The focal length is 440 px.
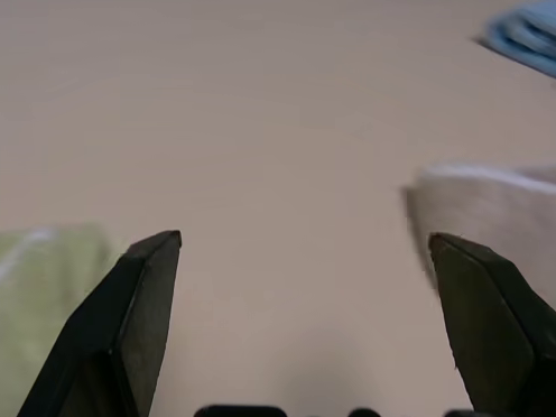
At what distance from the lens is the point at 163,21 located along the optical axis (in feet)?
1.572

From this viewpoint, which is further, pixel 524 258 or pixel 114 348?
pixel 524 258

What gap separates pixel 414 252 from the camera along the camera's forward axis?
261mm

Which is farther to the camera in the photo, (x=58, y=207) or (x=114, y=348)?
(x=58, y=207)

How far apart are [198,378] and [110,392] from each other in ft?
0.395

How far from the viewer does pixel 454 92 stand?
0.427 meters

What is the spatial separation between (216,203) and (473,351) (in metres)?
0.198

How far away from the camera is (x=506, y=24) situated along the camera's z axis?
1.724 feet

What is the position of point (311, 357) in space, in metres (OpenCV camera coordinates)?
(0.015, 0.069, 0.206)

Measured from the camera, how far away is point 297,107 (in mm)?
372

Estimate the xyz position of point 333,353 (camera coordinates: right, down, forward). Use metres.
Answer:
(0.026, 0.068, 0.209)

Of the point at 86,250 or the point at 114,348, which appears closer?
the point at 114,348

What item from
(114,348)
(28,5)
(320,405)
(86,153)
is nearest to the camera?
(114,348)

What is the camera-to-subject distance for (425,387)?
0.661 feet

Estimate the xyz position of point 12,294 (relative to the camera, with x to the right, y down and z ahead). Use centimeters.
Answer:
(-9.8, 3.2, 16.0)

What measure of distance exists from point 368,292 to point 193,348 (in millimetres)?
95

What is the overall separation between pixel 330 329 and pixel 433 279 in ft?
0.227

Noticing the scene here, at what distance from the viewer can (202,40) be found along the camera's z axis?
452 mm

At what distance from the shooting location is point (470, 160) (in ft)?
1.123

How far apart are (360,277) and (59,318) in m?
0.150

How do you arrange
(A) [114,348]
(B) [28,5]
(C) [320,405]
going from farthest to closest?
(B) [28,5] → (C) [320,405] → (A) [114,348]

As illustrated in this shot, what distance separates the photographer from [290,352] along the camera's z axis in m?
0.207

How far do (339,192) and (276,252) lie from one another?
7.1cm
